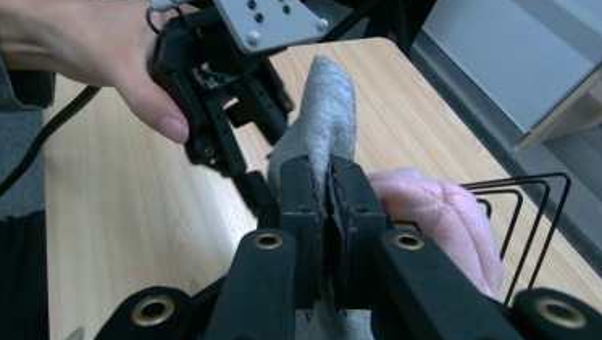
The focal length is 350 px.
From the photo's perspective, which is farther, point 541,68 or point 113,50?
point 541,68

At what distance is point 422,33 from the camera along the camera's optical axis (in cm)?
174.3

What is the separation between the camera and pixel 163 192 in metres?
0.406

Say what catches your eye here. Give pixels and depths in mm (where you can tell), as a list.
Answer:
- black wire rack [528,211]
- pink sock [439,218]: 226 mm

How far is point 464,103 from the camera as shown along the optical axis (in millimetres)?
1603

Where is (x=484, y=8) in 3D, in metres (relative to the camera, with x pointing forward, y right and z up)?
(1.440, 0.752, 0.661)

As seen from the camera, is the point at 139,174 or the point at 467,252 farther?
the point at 139,174

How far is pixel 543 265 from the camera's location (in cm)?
44.8

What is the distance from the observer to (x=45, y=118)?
1.426 feet

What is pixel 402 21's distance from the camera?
149.4 centimetres

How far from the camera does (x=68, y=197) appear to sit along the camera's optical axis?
1.247 feet

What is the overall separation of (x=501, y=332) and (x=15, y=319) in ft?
1.460

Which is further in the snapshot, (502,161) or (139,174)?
(502,161)

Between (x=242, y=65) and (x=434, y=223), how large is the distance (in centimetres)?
15.6

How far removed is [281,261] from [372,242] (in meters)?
0.022

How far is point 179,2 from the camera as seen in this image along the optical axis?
17.0 centimetres

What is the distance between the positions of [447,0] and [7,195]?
6.036 feet

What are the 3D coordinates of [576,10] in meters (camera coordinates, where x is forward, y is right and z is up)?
(1.172, 0.908, 0.527)
